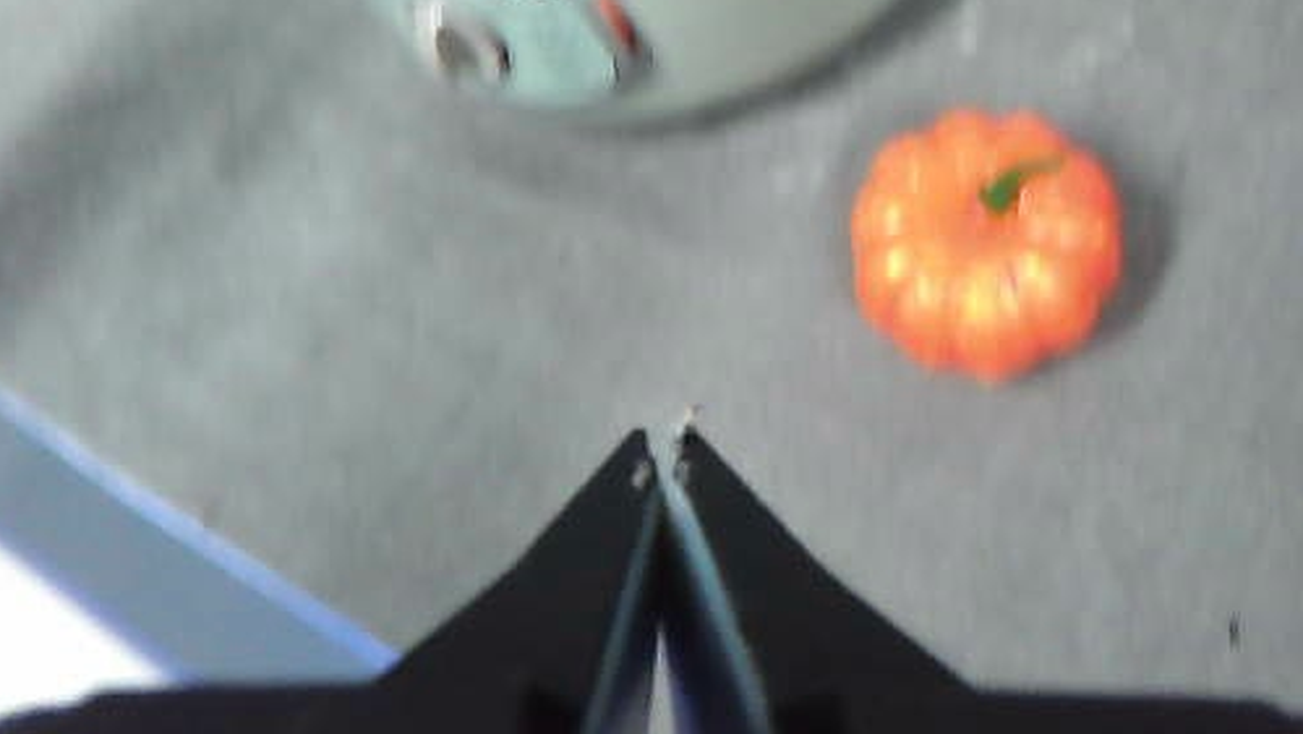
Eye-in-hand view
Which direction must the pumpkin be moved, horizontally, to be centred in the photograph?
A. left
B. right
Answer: A. left
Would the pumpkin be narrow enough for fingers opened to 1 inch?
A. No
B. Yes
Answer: A. No
